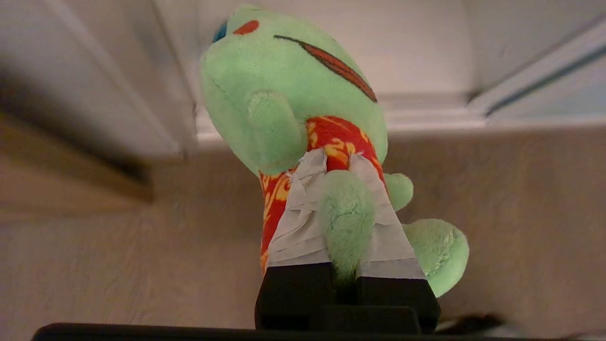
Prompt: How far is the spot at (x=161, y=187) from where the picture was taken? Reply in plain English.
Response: Around 720 millimeters.

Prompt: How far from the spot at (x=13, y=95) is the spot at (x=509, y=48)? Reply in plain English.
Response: About 964 millimeters.

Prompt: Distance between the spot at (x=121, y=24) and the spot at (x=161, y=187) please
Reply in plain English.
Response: It's about 469 millimeters.

